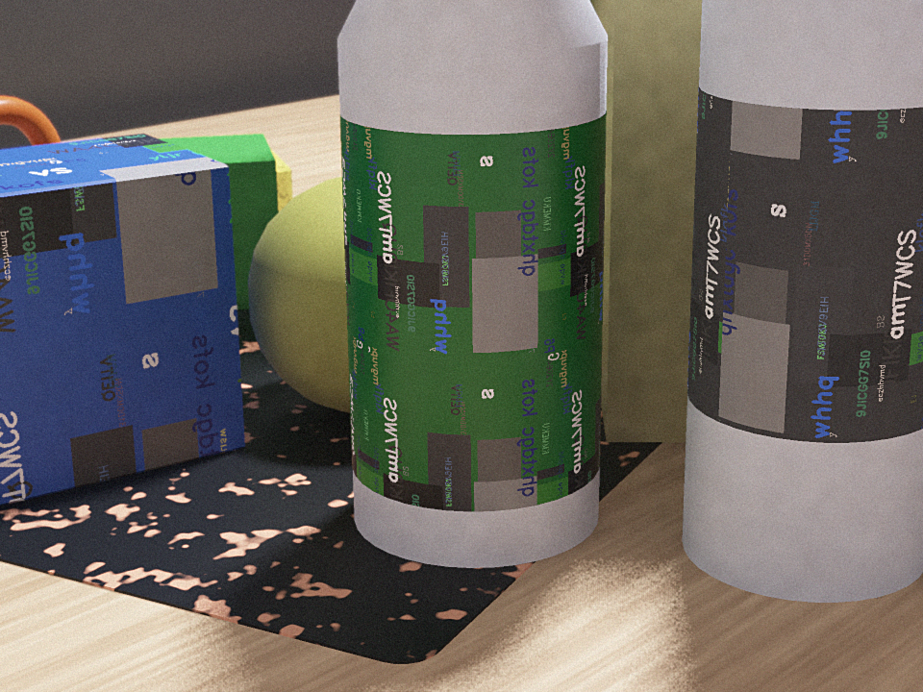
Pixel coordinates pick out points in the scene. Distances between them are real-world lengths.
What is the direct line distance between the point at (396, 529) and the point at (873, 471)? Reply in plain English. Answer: The direct distance between the point at (396, 529) and the point at (873, 471) works out to 11.5 centimetres.
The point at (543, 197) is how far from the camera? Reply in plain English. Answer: In camera coordinates, the point at (543, 197) has a depth of 35.4 centimetres.
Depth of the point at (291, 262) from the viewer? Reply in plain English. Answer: Relative to the camera, the point at (291, 262) sits at a depth of 44.7 centimetres.
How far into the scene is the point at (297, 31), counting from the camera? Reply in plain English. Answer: The camera depth at the point at (297, 31) is 112.4 centimetres.
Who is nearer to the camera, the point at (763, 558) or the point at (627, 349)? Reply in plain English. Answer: Between the point at (763, 558) and the point at (627, 349), the one closer to the camera is the point at (763, 558).
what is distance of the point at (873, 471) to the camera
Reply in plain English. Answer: The photo places the point at (873, 471) at a depth of 35.2 centimetres.
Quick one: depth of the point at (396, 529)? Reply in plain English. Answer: The point at (396, 529) is at a depth of 38.3 centimetres.
